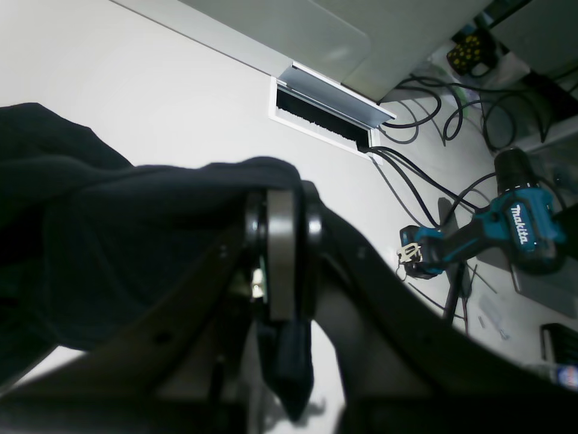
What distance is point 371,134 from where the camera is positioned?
2.158ft

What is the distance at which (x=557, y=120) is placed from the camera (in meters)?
0.905

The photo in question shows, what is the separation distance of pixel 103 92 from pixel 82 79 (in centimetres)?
2.6

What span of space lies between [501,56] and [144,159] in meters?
1.032

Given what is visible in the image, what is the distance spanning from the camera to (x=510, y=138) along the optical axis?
0.974 metres

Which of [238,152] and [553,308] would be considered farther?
[553,308]

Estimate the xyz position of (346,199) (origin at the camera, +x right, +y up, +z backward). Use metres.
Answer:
(0.097, 0.029, -0.557)

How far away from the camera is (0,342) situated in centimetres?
24.2

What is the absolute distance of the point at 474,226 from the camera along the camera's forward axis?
49.4cm

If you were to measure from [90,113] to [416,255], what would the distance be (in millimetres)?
512

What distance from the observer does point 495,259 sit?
72.8 centimetres

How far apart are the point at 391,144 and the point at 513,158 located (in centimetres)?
23.3

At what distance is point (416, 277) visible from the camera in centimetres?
56.7

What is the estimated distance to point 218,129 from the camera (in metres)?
0.474

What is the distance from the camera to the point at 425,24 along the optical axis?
54.0cm

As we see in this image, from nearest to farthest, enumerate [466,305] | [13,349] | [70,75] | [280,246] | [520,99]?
1. [280,246]
2. [13,349]
3. [70,75]
4. [466,305]
5. [520,99]

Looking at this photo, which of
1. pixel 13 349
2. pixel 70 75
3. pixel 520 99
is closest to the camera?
pixel 13 349

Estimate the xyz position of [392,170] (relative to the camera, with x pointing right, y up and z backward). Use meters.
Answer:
(0.204, 0.092, -0.652)

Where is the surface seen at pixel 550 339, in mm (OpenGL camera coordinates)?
(574, -267, -716)

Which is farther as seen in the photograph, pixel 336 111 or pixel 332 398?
pixel 336 111

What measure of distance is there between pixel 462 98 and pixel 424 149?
1.029 feet

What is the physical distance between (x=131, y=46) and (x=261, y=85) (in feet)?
0.642

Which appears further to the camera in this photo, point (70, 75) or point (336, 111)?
point (336, 111)
